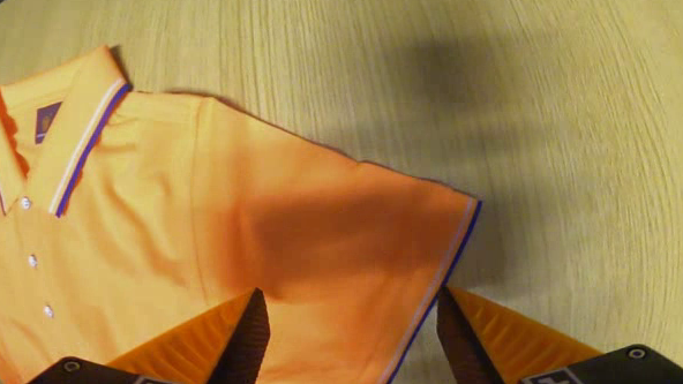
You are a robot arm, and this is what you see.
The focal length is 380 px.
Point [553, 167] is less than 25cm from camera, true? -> Yes.
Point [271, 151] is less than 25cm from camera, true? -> Yes.
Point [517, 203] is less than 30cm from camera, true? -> Yes.
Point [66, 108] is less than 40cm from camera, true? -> Yes.
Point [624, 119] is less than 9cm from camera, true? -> No.
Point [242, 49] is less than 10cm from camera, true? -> No.
